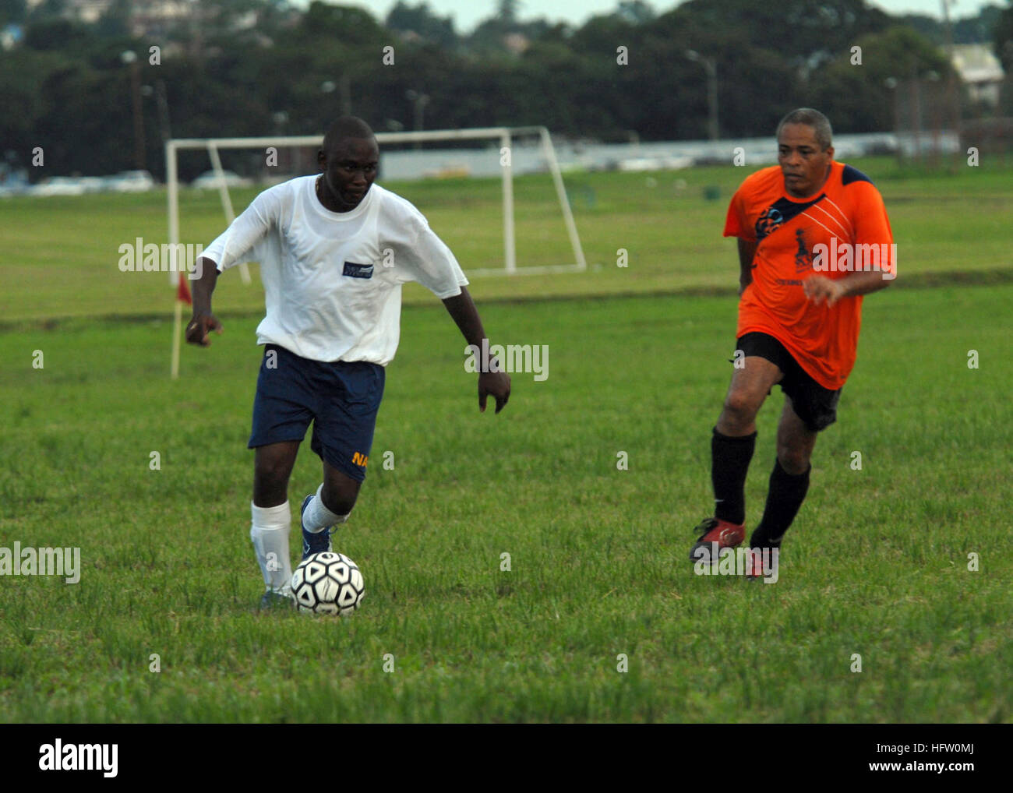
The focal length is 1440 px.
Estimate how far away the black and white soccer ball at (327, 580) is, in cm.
577.0
